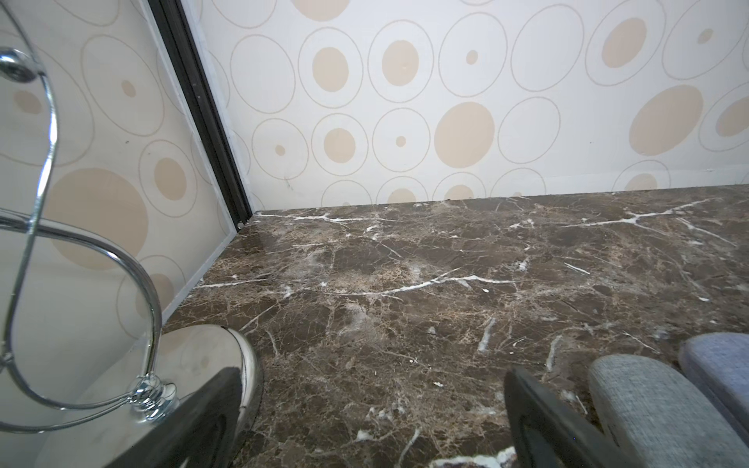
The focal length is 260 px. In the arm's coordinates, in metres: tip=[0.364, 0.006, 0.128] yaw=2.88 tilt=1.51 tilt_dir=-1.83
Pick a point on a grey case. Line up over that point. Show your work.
Grey case: at (657, 401)
Where the gripper would land: below the image
Offset right in the image ≈ 0.168 m
Offset up in the image ≈ 0.033 m
Image right, in the arm's axes = (cos(yaw), sin(yaw)) = (cos(2.88), sin(2.88)) = (-0.966, 0.259)
Image up, in the arm's axes = (-sin(yaw), cos(yaw)) = (-0.259, -0.966)
Move = offset right · image right + offset up · image up = 0.168 · (-0.966, 0.259) + 0.033 · (-0.259, -0.966) = (-0.171, 0.012) m
New position = tip + move = (0.364, 0.006) + (-0.171, 0.012) = (0.193, 0.018) m
Distance to move = √((-0.171)² + 0.012²) = 0.171 m
Already lined up (within 0.02 m)? 0.171 ≥ 0.02, so no
